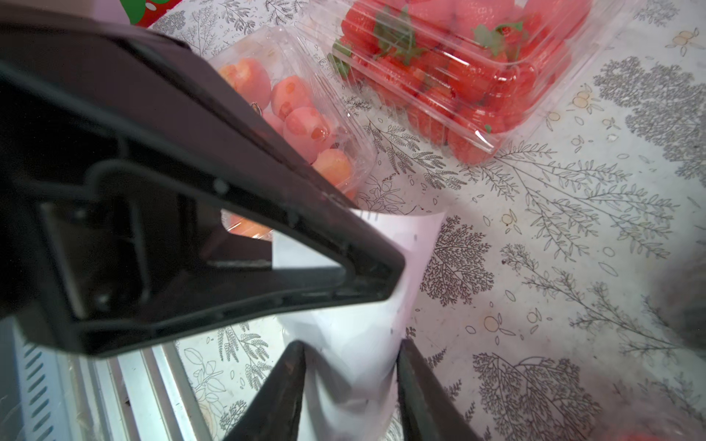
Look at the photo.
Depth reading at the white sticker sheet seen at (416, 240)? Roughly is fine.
~74 mm
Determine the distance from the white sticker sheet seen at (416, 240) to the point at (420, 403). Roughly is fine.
~42 mm
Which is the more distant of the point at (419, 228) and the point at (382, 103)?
the point at (382, 103)
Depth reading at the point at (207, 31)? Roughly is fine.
~366 mm
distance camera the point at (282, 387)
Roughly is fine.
~71 mm
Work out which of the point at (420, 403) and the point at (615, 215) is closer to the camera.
the point at (420, 403)
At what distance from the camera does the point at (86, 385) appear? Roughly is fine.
~211 mm
